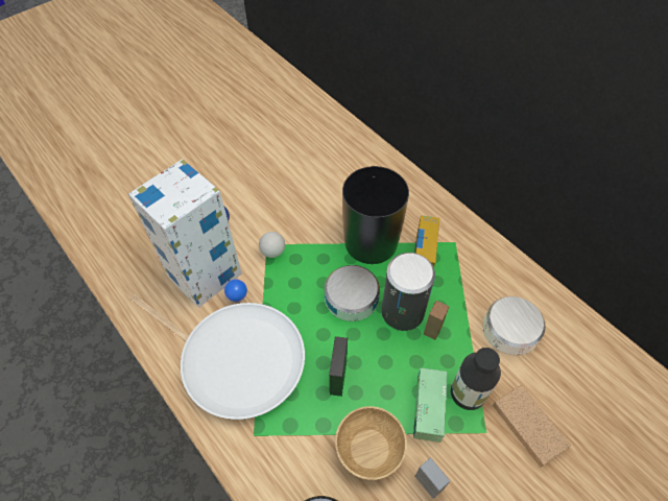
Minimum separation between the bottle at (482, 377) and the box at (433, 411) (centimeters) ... 1.0 cm
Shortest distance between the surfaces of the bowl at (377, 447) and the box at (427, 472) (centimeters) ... 2.1 cm
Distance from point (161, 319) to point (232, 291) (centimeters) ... 11.8 cm
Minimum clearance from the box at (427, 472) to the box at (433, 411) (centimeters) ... 3.4 cm
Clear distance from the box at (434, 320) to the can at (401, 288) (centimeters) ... 0.9 cm
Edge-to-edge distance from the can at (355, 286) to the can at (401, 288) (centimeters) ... 0.7 cm
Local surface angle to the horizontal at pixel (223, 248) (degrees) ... 90 deg
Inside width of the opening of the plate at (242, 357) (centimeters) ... 17.1 cm
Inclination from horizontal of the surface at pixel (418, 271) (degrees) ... 0 deg
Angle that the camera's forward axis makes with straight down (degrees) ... 34 deg
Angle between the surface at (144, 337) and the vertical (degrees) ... 90 deg
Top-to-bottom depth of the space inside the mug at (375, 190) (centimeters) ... 12.9 cm
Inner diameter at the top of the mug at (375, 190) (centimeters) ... 9.6 cm
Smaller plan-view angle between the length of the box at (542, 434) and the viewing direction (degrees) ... 31 deg
